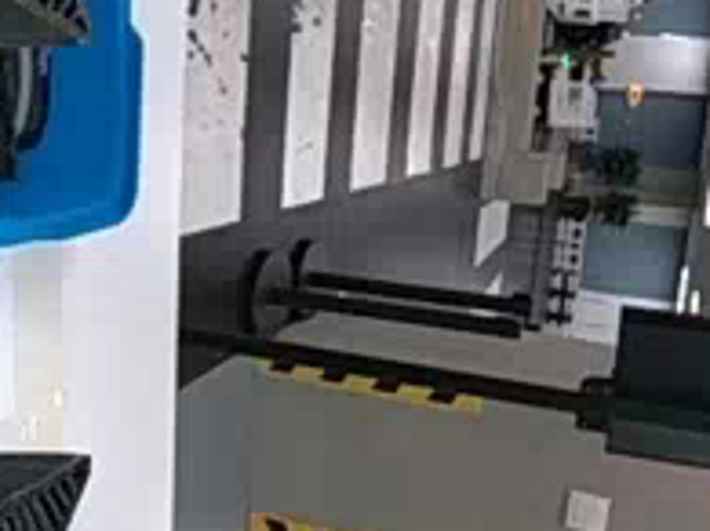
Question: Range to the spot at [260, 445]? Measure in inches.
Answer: 110.3 inches.

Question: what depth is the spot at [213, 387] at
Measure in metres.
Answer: 2.474 metres.

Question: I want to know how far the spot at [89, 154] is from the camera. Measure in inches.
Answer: 19.3 inches.

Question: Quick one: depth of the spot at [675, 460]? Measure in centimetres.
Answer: 175.6 centimetres.

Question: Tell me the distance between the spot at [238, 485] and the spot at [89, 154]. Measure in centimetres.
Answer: 244.5 centimetres.

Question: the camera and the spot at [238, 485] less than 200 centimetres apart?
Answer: No.

